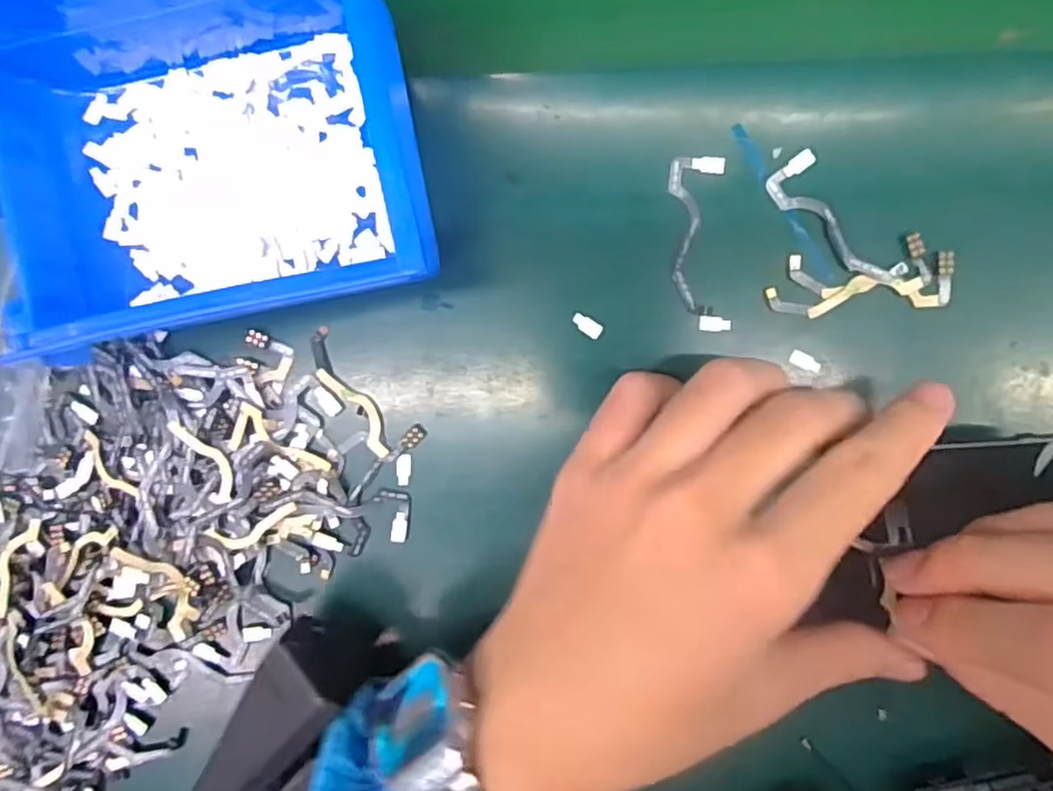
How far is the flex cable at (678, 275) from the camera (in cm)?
23.8
